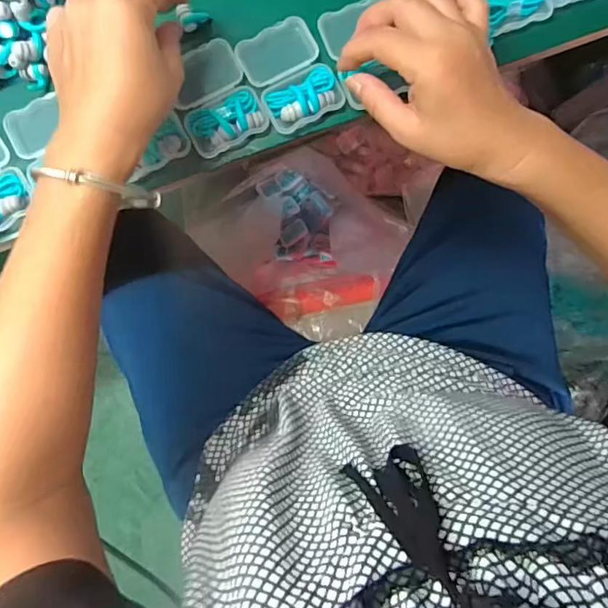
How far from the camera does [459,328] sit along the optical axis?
0.515m

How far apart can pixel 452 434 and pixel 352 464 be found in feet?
0.211

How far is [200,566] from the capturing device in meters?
0.294

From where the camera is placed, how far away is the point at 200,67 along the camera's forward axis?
1.109 feet

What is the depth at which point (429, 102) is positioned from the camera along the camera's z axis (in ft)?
0.922

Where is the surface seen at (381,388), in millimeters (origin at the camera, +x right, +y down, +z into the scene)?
(59, 60, 404)

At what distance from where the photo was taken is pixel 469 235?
52.2 cm

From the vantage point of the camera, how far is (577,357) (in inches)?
38.58

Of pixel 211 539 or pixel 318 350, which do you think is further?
pixel 318 350

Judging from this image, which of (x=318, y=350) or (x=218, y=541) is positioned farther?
(x=318, y=350)

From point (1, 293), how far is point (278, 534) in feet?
0.626

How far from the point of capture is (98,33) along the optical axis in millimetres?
244

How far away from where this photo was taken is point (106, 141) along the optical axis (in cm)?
25.2

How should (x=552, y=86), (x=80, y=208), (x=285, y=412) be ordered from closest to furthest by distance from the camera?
(x=80, y=208) < (x=285, y=412) < (x=552, y=86)

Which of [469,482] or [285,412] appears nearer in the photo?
[469,482]

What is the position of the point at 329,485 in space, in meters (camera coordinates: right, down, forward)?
(0.014, 0.103, 0.316)

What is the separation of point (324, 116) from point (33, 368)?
0.242 metres

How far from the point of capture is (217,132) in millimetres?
337

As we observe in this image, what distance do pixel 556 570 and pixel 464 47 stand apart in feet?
0.847

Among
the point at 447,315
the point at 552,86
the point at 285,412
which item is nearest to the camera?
the point at 285,412

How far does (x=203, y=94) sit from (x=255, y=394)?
258 mm

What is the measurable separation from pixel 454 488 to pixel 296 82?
0.274 m

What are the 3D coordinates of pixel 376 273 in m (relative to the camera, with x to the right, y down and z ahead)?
(0.087, -0.041, 0.617)
